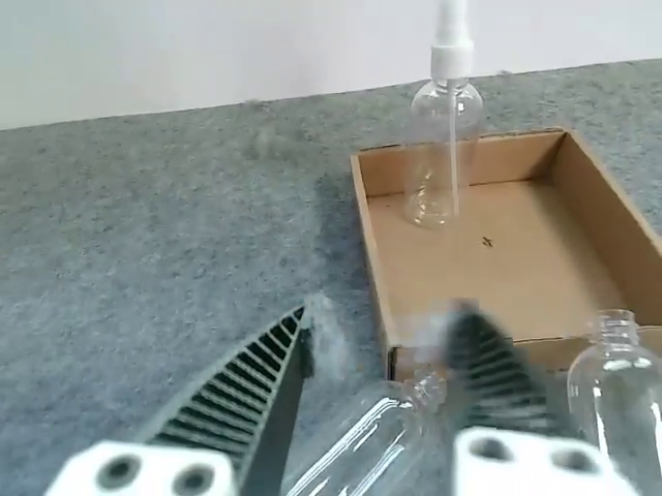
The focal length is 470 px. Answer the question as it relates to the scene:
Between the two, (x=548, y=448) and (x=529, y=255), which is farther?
(x=529, y=255)

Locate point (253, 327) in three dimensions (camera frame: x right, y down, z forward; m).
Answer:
(-0.046, 0.047, 0.278)

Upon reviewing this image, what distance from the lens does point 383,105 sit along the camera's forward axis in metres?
0.43

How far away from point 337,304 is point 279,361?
0.18 metres

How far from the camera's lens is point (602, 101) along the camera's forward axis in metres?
0.41

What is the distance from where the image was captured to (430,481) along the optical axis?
0.709 ft

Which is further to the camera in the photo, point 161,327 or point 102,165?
point 102,165

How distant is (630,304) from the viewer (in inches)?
10.62

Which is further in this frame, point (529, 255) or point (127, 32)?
point (127, 32)

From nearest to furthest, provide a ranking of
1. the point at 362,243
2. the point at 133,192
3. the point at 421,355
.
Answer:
the point at 421,355 → the point at 362,243 → the point at 133,192

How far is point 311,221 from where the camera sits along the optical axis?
1.098 feet

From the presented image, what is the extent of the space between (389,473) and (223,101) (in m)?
0.36

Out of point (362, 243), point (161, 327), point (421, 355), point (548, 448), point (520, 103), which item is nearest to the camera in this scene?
point (548, 448)

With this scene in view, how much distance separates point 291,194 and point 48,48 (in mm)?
253

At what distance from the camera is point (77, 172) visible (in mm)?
390

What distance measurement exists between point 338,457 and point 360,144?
252 millimetres

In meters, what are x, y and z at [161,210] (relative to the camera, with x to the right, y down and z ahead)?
(-0.127, -0.028, 0.352)

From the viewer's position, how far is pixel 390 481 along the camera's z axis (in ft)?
0.71

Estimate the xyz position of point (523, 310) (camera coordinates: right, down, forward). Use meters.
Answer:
(0.112, 0.037, 0.273)

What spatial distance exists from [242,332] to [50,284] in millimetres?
140

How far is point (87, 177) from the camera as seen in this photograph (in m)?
0.38

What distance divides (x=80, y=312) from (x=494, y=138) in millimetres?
294

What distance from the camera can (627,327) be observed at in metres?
0.20
